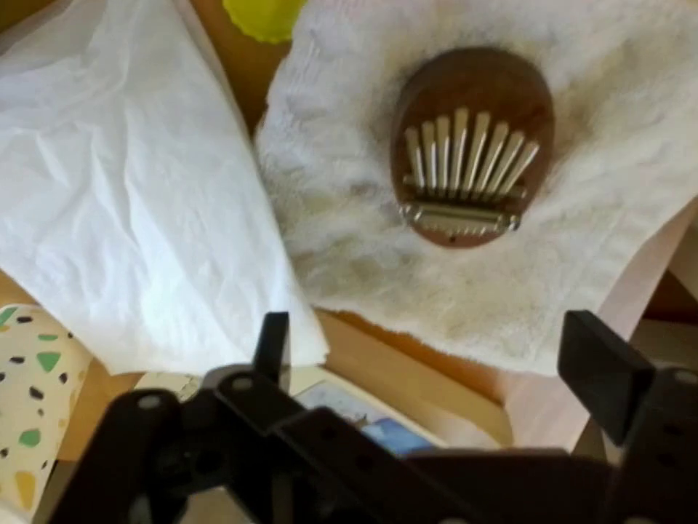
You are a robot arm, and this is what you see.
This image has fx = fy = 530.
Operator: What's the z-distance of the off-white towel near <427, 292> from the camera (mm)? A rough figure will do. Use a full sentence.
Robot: In this image, the depth of the off-white towel near <427, 292> is roughly 222 millimeters.
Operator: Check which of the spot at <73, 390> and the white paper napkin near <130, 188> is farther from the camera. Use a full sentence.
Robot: As for the spot at <73, 390> and the white paper napkin near <130, 188>, the farther away is the spot at <73, 390>.
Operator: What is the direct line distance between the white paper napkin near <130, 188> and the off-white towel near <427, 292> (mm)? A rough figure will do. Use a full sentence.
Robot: distance from the white paper napkin near <130, 188> to the off-white towel near <427, 292> is roughly 133 millimeters
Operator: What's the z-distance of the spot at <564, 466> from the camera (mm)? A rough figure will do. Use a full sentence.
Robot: The distance from the camera to the spot at <564, 466> comes out to 94 millimeters.
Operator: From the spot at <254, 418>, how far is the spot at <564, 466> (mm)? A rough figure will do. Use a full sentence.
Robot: The spot at <254, 418> and the spot at <564, 466> sit about 56 millimeters from each other.
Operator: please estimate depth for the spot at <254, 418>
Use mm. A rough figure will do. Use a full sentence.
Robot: Along the camera's viewing axis, the spot at <254, 418> is 102 millimeters out.
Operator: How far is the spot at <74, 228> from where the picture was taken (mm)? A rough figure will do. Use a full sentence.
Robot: The spot at <74, 228> has a depth from the camera of 246 millimeters.
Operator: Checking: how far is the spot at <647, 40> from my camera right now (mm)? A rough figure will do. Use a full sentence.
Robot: From the viewpoint of this photo, the spot at <647, 40> is 159 millimeters away.
